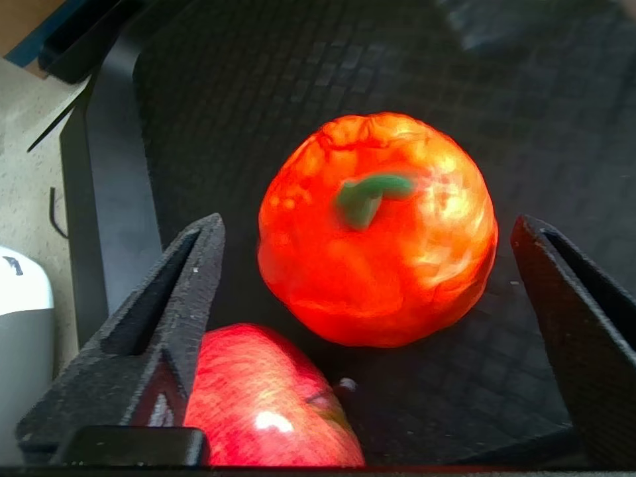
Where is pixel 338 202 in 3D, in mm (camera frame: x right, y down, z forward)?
(6, -10, 120)

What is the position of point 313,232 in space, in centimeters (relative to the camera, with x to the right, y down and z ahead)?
(-0.1, -0.2, 12.4)

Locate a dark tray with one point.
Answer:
[605,132]

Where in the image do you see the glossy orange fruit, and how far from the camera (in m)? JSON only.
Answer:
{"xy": [376, 228], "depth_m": 0.115}

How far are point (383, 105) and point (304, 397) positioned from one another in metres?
0.123

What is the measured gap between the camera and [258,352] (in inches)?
5.57

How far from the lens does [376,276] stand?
0.376 ft

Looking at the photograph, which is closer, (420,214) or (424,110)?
(420,214)

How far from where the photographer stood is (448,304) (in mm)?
116

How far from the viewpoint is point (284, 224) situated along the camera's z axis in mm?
129

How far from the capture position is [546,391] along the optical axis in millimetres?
135

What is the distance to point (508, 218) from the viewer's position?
150mm

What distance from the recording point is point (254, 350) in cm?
14.2

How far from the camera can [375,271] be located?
0.377 feet

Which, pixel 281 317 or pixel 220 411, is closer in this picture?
pixel 220 411

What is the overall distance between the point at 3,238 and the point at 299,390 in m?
0.291

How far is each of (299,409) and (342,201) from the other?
0.215 ft

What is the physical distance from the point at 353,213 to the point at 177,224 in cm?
13.7
